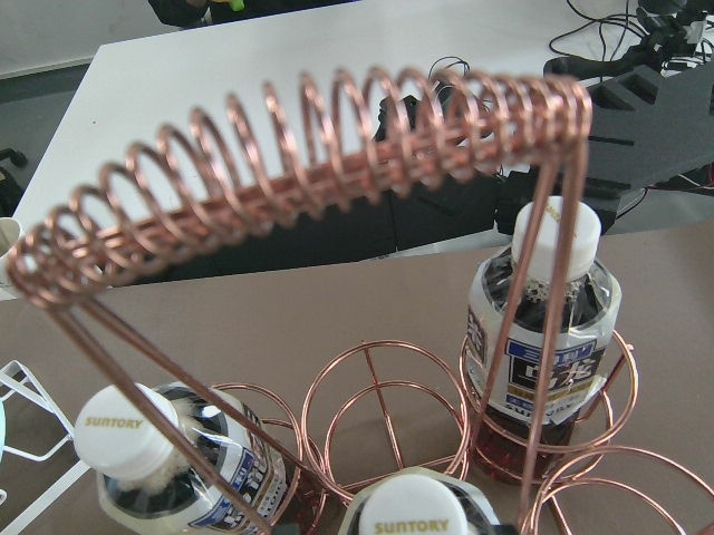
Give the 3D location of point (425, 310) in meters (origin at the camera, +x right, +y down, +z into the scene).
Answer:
(0.056, 0.033, 0.427)

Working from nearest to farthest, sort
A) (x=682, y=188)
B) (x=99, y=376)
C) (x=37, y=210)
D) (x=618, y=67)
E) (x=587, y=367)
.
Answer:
(x=587, y=367) < (x=99, y=376) < (x=682, y=188) < (x=618, y=67) < (x=37, y=210)

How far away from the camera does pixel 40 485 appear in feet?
1.260

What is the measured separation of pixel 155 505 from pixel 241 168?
0.581 meters

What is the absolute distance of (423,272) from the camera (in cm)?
44.9

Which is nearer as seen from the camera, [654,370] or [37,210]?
[654,370]

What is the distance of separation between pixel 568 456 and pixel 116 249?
0.251 m

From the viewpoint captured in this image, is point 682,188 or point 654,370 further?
point 682,188

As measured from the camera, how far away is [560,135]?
0.078m

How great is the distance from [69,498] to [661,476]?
1.342 ft

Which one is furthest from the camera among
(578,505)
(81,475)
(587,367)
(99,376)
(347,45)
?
(347,45)

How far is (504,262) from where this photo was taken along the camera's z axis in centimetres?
22.8

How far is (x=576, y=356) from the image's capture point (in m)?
0.211

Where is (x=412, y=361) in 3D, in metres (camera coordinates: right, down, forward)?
(0.042, 0.071, 0.402)

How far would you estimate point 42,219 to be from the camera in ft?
2.328

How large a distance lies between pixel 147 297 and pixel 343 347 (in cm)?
19.5

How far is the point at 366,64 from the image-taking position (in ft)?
2.708

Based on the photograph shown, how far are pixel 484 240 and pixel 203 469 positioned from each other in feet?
1.527

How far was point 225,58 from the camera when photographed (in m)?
0.896

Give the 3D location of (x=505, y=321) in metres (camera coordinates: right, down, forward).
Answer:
(0.045, 0.016, 0.158)

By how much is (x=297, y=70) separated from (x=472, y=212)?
18.40 inches

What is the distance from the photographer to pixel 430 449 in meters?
0.360

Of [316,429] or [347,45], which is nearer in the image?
[316,429]
